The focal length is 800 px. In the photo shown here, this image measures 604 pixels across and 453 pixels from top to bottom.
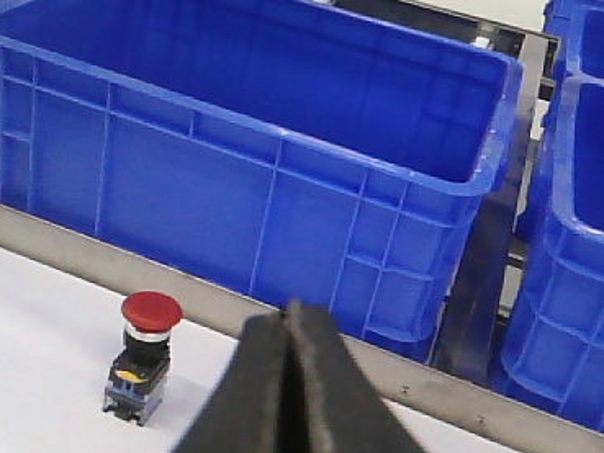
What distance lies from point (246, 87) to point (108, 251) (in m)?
0.31

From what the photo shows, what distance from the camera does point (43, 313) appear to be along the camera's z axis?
1.995ft

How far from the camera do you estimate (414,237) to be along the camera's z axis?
56.7cm

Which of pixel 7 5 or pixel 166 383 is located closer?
pixel 166 383

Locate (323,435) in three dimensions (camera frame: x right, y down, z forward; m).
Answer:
(0.002, 0.021, 0.083)

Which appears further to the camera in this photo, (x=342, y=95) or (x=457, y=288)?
(x=342, y=95)

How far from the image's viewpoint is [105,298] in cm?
64.6

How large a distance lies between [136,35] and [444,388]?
50.7 cm

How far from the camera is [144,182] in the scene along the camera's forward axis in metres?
0.62

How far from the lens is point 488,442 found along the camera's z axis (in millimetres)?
603

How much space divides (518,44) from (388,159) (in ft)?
2.05

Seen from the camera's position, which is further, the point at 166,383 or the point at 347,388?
the point at 166,383

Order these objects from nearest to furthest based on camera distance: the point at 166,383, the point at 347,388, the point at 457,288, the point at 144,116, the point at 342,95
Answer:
1. the point at 347,388
2. the point at 166,383
3. the point at 144,116
4. the point at 457,288
5. the point at 342,95

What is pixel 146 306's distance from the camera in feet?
1.68

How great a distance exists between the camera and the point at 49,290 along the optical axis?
25.05 inches

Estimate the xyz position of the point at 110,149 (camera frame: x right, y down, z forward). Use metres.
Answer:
(-0.148, -0.059, 0.616)

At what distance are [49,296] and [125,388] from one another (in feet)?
0.49

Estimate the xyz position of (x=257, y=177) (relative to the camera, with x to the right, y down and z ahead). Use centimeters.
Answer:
(-3.2, -3.6, 58.5)

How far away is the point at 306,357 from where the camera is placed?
9.8 cm

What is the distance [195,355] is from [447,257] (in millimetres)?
198

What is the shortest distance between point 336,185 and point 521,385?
0.640 ft

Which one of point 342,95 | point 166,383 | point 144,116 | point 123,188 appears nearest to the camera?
point 166,383

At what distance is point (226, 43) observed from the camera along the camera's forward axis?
34.24 inches
